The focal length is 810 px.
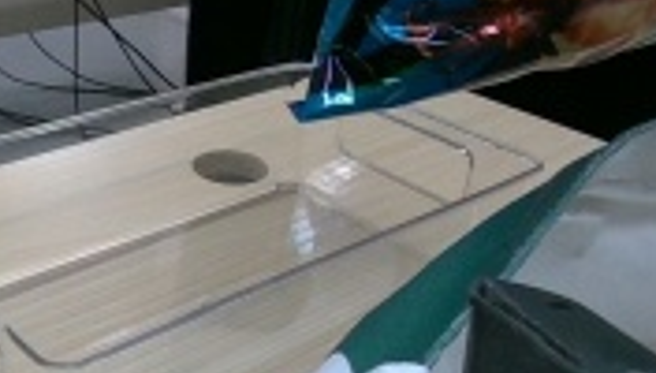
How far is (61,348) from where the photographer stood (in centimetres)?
34.1

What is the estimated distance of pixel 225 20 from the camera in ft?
4.860

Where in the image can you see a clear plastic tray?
(169, 236)

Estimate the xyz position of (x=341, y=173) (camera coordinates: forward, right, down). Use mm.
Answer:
(529, 6, -7)

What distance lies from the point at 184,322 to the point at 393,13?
0.114m

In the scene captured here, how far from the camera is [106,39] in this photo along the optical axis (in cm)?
200.2

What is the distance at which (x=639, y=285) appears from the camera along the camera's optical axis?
0.297m

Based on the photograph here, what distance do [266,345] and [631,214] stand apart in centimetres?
15.7

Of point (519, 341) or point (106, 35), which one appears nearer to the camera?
point (519, 341)

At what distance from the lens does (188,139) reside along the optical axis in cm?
54.8

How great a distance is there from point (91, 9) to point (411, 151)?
50.12 inches

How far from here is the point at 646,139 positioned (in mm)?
264

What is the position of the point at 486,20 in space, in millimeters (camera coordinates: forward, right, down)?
(222, 38, -41)

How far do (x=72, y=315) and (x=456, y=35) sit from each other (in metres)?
0.229

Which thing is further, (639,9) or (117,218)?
(117,218)

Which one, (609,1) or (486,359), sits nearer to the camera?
(486,359)

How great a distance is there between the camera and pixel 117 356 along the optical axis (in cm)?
23.9

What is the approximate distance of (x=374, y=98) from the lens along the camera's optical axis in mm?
224
